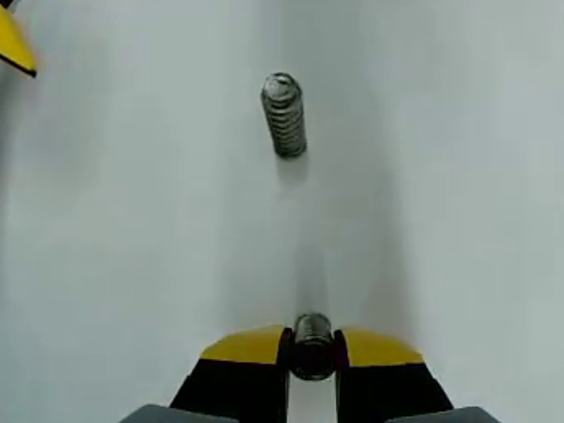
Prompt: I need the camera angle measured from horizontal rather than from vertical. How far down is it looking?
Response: approximately 77 degrees

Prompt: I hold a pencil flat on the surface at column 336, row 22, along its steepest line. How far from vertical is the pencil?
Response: approximately 90 degrees

